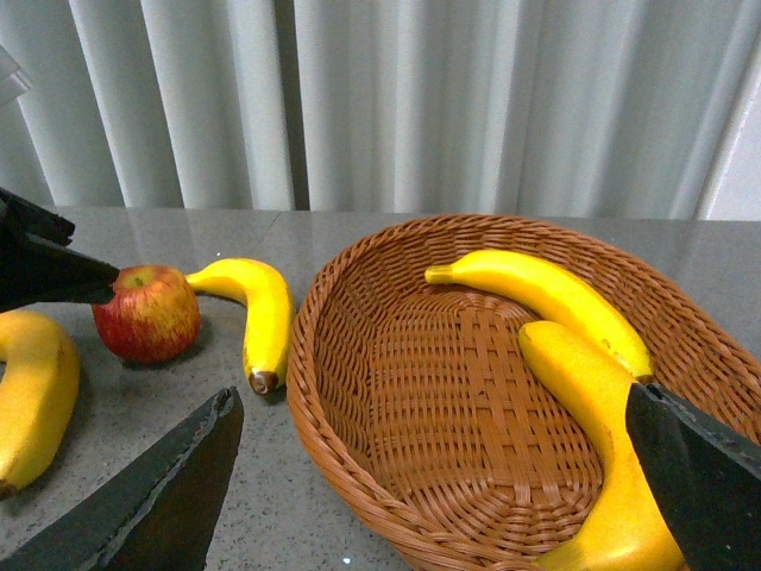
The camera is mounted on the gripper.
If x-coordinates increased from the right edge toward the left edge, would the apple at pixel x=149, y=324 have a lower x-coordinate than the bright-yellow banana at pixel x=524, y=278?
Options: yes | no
no
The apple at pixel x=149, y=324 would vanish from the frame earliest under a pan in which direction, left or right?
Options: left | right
right
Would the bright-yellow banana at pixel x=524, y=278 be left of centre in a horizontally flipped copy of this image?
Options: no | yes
yes
